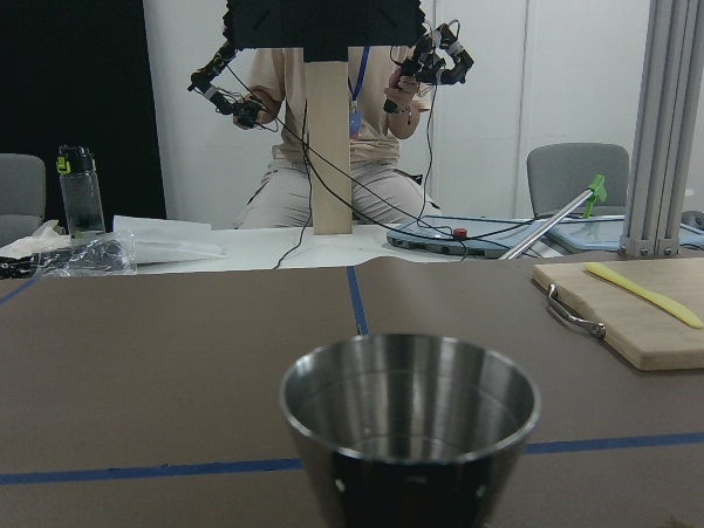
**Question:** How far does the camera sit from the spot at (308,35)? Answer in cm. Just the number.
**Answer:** 118.7

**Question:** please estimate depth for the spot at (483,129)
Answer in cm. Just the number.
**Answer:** 259.4

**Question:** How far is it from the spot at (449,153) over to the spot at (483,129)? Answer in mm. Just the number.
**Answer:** 195

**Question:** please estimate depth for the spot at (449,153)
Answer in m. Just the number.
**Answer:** 2.617

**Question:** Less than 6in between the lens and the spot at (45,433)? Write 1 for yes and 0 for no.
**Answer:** 0

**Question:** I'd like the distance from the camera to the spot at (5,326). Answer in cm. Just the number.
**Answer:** 54.9

